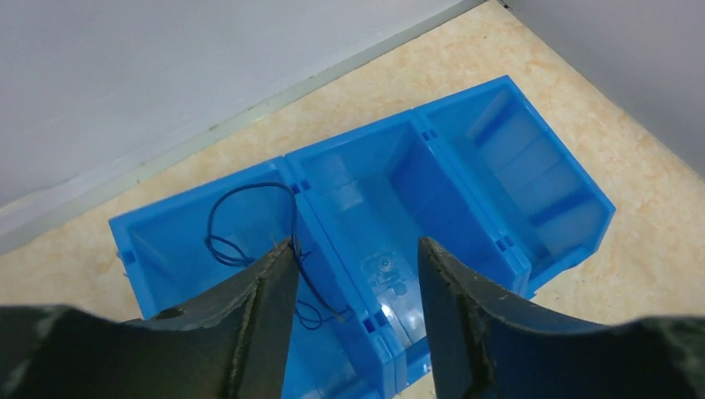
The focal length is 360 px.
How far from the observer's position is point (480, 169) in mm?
518

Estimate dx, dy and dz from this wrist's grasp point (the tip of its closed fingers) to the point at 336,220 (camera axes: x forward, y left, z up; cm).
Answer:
(29.0, 2.7, -0.7)

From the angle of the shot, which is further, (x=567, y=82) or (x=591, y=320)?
(x=567, y=82)

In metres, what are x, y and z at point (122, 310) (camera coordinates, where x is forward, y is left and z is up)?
(0.357, 0.237, -0.111)

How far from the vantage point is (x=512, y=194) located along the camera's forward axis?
0.503m

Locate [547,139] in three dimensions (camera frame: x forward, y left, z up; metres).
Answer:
(0.423, -0.224, 0.071)

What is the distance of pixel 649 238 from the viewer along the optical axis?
533 mm

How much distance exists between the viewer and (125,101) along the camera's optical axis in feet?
1.189

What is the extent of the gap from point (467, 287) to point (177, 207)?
274 millimetres

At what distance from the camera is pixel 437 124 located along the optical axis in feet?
1.426

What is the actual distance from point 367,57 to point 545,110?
0.313 metres

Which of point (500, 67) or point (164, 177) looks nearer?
point (164, 177)

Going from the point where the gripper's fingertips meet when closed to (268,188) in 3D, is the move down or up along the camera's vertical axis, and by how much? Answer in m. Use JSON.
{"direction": "up", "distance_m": 0.030}

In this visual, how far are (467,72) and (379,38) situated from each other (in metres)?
0.158

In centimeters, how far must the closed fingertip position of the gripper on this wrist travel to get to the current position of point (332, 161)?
23.8

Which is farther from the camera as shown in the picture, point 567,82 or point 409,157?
point 567,82

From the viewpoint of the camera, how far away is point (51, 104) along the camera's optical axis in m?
0.312

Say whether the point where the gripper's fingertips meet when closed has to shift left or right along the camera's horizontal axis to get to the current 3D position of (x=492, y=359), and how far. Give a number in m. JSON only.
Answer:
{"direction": "right", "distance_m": 0.028}

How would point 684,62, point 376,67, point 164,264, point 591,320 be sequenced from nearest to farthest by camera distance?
1. point 164,264
2. point 591,320
3. point 376,67
4. point 684,62

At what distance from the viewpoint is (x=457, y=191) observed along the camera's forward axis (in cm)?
36.5

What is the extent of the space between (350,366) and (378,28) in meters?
0.492

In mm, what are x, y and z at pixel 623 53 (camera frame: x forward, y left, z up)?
(657, -492, 270)

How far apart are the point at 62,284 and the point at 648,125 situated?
90.6 cm

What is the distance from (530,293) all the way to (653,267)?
0.261 m

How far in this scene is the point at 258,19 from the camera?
1.291 ft

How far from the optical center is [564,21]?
0.701m

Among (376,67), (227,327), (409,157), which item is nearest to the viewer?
(227,327)
